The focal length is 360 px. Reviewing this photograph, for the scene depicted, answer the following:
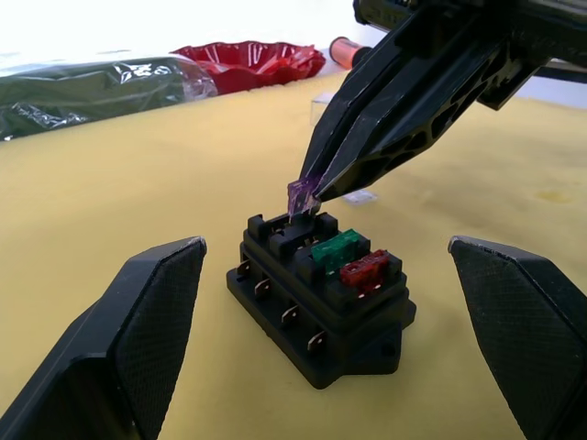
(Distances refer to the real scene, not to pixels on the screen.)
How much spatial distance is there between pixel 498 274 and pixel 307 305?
0.064m

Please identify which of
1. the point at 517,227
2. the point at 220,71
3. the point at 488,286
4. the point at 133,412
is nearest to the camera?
the point at 133,412

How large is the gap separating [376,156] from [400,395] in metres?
0.079

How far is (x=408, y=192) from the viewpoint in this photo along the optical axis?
0.800 ft

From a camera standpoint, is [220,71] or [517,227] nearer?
[517,227]

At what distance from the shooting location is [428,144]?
12.0 centimetres

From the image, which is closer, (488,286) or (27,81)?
(488,286)

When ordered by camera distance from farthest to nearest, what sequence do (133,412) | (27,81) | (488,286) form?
(27,81) > (488,286) > (133,412)

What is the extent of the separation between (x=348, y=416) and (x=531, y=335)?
0.068 metres

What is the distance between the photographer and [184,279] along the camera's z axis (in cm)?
9.1

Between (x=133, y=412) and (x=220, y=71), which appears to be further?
(x=220, y=71)

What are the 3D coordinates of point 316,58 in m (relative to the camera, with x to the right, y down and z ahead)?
(0.032, -0.247, 0.572)

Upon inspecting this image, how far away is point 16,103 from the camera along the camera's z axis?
13.27 inches

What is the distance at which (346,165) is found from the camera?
114 millimetres

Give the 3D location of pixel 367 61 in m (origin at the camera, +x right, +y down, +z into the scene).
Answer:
(0.023, -0.051, 0.121)

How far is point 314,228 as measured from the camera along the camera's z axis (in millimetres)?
142

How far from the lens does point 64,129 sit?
36.3 centimetres

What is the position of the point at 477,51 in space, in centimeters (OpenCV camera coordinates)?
(5.6, -5.1, 11.4)

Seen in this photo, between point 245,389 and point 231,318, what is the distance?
3.4cm

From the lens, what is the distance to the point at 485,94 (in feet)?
0.450

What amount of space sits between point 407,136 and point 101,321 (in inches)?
3.67

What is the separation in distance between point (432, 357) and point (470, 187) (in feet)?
0.506

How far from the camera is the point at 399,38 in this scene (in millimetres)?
120
